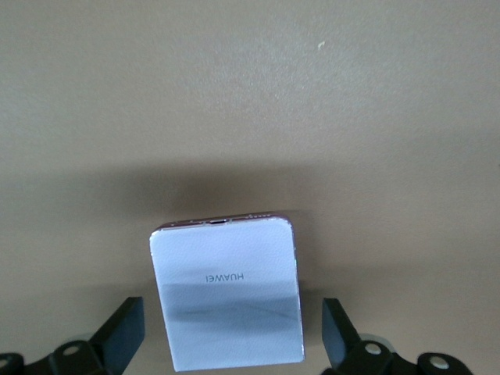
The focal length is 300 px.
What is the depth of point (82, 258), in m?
0.166
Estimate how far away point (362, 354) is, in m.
0.101
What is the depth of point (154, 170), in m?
0.157
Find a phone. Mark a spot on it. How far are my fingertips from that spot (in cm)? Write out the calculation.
Where the fingertips would meet: at (233, 305), depth ≈ 16.4 cm
Phone: at (226, 269), depth ≈ 14.7 cm
Ahead = object depth - fingertip depth = 14.7 - 16.4 = -1.7 cm
Right of the fingertips ≈ -0.2 cm
Down from the fingertips ≈ -2.4 cm
Distance = √(ahead² + right² + down²) = √((-1.7)² + (-0.2)² + (-2.4)²) = 2.9 cm
